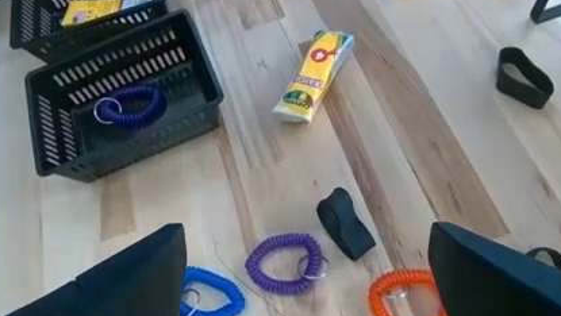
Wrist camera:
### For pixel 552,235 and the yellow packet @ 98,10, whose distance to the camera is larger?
yellow packet @ 98,10

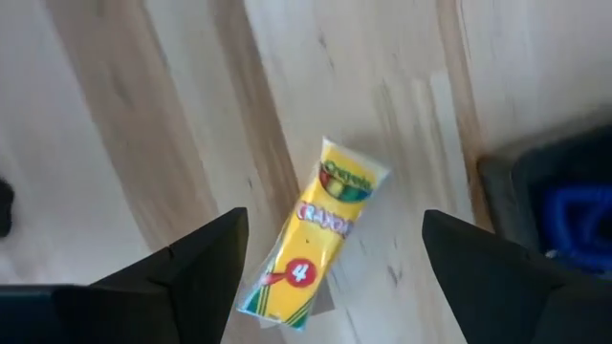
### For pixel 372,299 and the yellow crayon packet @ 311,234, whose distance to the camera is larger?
pixel 372,299

